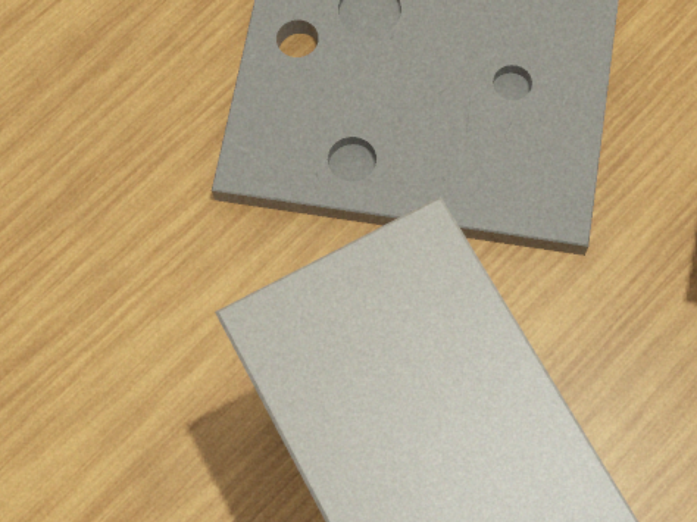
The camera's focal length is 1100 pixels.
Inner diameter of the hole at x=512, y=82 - 0.013 m
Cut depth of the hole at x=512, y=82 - 0.005 m
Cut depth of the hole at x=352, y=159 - 0.005 m
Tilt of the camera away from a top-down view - 21 deg
